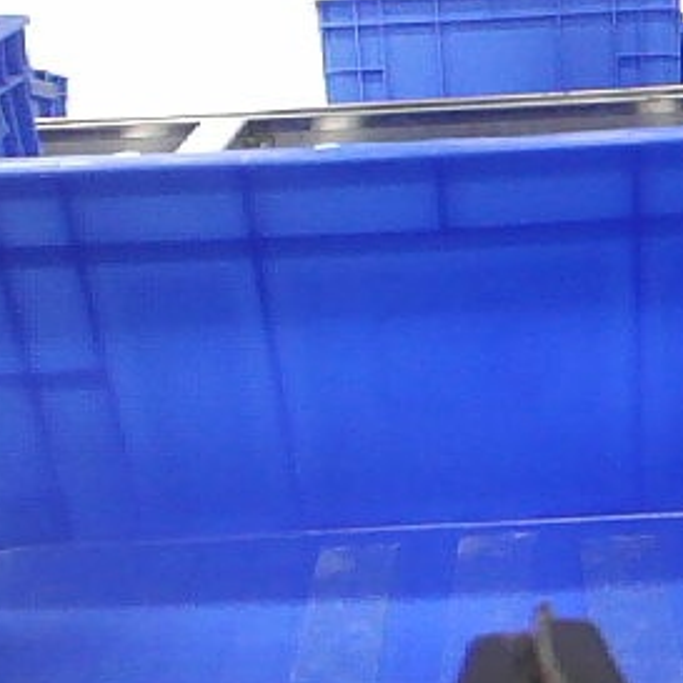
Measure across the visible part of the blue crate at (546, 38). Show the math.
Physical size ≈ 42.8 cm
Opposite edges: (323, 52), (678, 32)
Size in the image = √((678 − 323)² + (52 − 32)²) = 356 px
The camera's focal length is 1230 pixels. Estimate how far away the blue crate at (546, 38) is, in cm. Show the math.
Depth = focal length × physical size / size in the image = 1230 × 42.8 / 356 = 147.9 cm
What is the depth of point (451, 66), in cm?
148.8
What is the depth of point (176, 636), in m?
0.453
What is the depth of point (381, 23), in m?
1.475
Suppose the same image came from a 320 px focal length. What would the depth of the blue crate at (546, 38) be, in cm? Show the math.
Depth = focal length × physical size / size in the image = 320 × 42.8 / 356 = 38.5 cm
